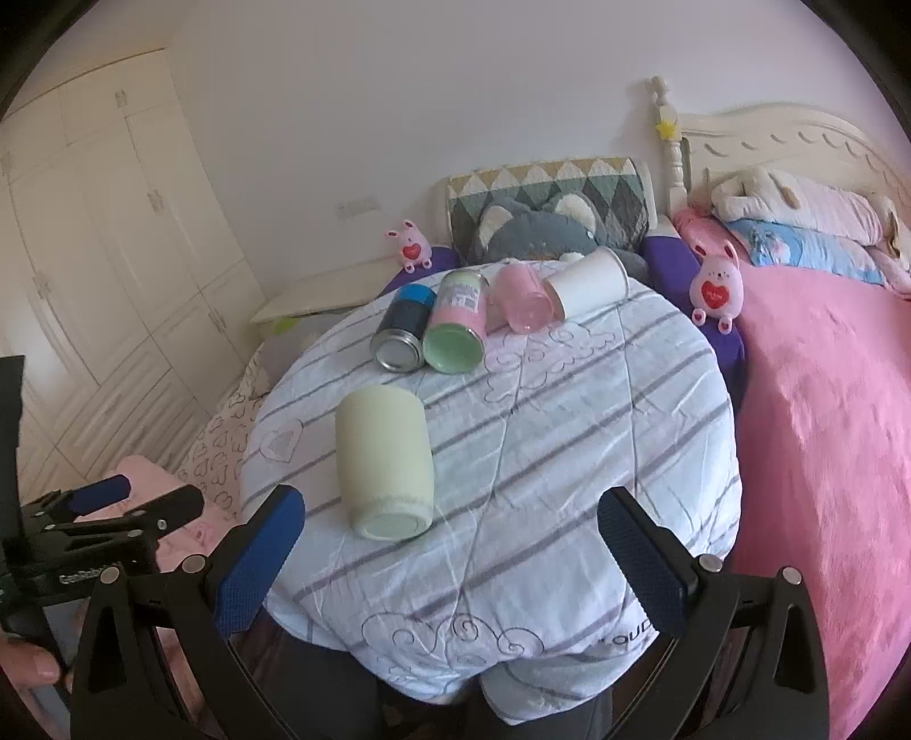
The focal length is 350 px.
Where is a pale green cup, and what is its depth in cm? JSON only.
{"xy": [385, 459], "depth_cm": 23.3}
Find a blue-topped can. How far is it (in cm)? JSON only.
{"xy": [402, 333], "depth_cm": 37.7}
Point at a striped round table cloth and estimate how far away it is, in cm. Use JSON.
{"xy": [569, 455], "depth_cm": 26.1}
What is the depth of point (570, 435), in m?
0.274
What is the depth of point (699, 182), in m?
0.823
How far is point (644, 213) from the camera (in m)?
0.863
